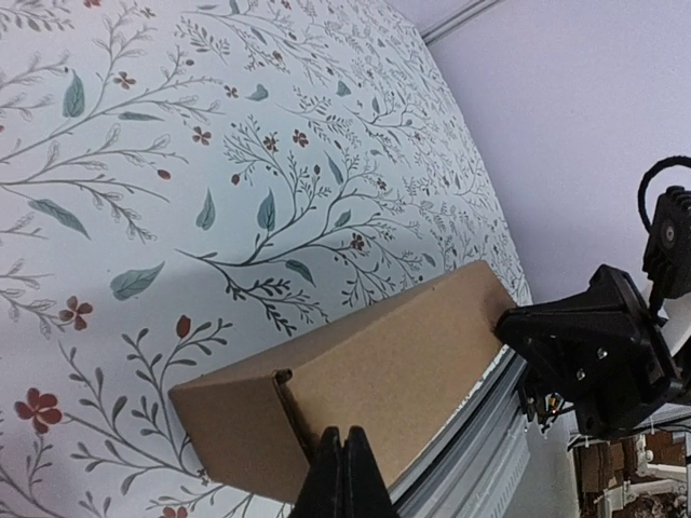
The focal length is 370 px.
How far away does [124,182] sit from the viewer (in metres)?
0.167

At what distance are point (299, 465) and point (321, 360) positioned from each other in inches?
1.36

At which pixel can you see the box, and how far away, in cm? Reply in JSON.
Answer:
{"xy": [367, 378], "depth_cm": 11.9}

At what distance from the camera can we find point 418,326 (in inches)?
5.89

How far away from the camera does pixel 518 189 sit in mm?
720

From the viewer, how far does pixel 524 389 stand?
47.3 cm

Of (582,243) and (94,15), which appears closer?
(94,15)

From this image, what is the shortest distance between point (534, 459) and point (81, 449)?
0.582 metres

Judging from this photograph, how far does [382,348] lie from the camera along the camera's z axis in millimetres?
130

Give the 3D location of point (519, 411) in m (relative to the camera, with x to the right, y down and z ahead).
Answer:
(0.255, 0.227, 0.455)

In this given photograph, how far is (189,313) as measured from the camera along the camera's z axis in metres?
0.174

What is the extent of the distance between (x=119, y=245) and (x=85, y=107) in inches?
3.28

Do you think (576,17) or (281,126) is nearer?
(281,126)

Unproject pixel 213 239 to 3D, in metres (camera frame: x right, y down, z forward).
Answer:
(-0.073, -0.008, 0.199)

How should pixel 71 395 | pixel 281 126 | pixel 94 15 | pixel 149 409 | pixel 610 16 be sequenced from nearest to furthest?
pixel 71 395 → pixel 149 409 → pixel 94 15 → pixel 281 126 → pixel 610 16

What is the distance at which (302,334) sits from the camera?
225mm

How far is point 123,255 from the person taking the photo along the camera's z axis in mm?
157

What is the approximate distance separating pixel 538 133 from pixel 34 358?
0.843 metres
